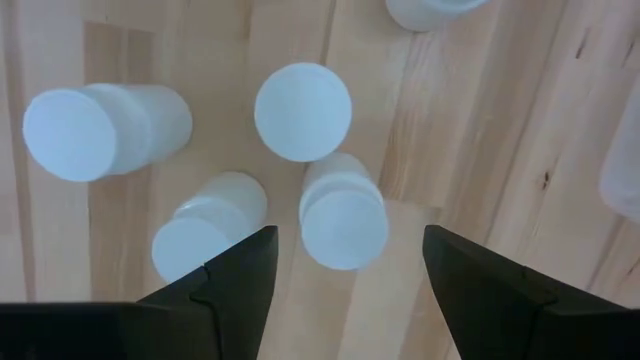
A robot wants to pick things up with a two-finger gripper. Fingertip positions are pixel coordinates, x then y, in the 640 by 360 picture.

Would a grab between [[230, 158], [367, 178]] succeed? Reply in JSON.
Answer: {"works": false, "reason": "slips"}

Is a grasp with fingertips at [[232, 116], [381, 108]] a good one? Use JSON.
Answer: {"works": true}

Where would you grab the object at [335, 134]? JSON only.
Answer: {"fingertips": [[255, 67], [353, 151]]}

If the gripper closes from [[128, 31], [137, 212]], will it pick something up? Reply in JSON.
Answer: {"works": true}

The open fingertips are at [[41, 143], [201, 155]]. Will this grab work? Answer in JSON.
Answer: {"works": true}

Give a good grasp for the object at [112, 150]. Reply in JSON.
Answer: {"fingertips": [[98, 61], [139, 190]]}

